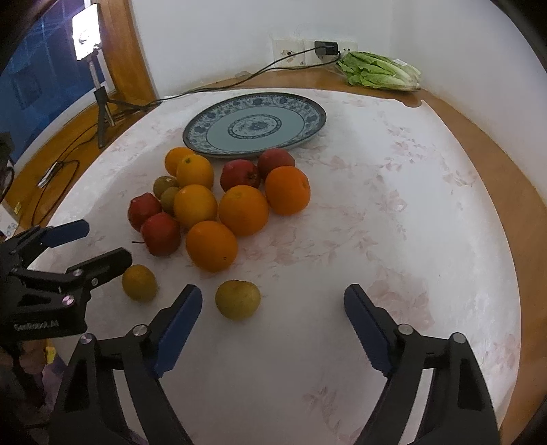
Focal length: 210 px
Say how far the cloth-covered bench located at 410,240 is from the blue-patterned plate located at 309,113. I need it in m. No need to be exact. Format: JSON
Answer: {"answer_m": 0.20}
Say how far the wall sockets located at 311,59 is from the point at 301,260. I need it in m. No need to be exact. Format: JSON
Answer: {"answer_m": 0.60}
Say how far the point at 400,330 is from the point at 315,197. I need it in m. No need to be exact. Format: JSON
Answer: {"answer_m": 0.12}
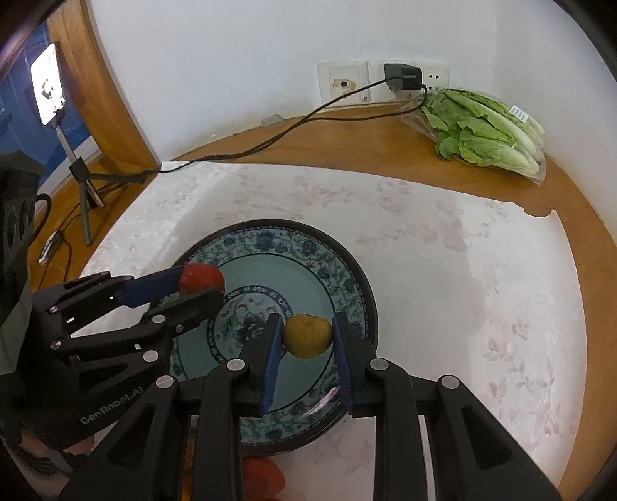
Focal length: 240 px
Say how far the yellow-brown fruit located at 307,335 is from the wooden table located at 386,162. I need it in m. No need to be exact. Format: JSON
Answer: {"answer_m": 0.23}
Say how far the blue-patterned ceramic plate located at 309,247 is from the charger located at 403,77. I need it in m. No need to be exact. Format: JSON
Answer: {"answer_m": 0.31}
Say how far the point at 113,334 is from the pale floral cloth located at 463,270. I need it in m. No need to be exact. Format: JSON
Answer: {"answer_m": 0.23}
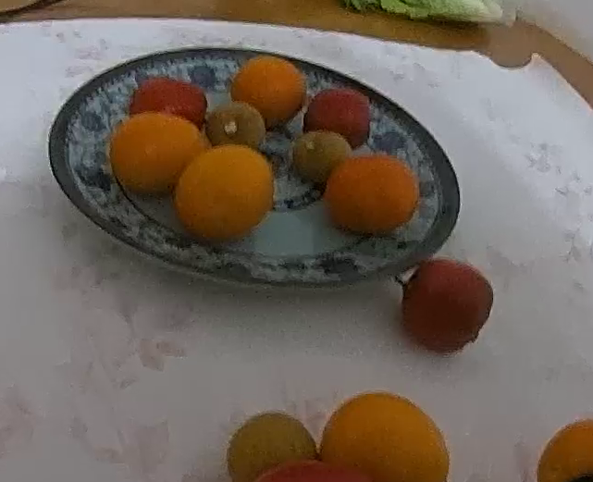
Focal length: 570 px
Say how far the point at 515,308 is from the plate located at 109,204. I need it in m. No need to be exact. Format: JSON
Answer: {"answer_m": 0.17}
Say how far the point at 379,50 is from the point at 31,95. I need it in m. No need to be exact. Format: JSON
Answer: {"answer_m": 0.24}
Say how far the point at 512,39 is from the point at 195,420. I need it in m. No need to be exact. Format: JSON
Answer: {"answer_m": 0.55}
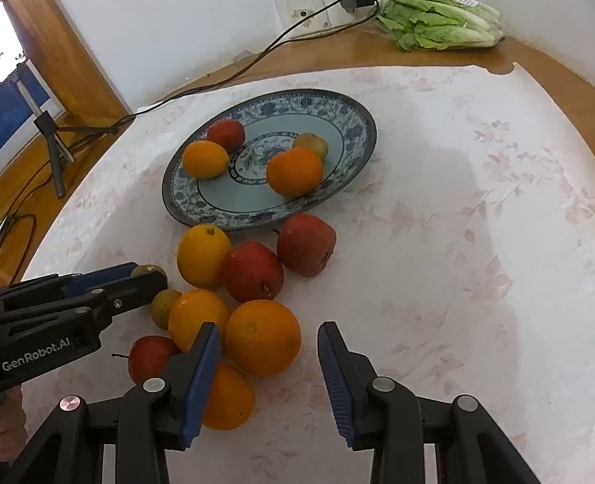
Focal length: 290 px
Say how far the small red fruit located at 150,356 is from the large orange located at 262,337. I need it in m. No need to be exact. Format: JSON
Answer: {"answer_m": 0.06}
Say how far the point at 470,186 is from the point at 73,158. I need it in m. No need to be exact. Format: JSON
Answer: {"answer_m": 0.57}
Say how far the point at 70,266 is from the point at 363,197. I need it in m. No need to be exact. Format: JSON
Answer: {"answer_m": 0.28}
